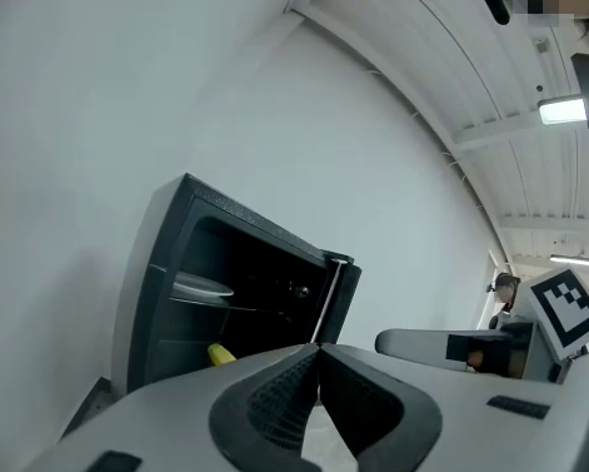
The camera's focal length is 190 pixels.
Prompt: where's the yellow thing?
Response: it's inside the open fridge, below the shelf.

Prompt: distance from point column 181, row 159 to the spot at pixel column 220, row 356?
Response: 83.7 centimeters.

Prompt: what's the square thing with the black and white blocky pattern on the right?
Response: it's a printed visual marker, like the tags used for camera tracking.

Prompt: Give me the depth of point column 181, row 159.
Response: 80.9 centimeters.

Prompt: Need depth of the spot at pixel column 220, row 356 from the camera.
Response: 43.2 centimeters.

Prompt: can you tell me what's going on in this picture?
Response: a gripper is in front of a small dark fridge with its door open, against a plain pale wall, with a patterned marker and part of a person off to the right.

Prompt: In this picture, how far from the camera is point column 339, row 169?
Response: 114.2 centimeters.

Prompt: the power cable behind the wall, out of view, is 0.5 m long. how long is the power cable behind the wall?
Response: it's 0.5 m long.

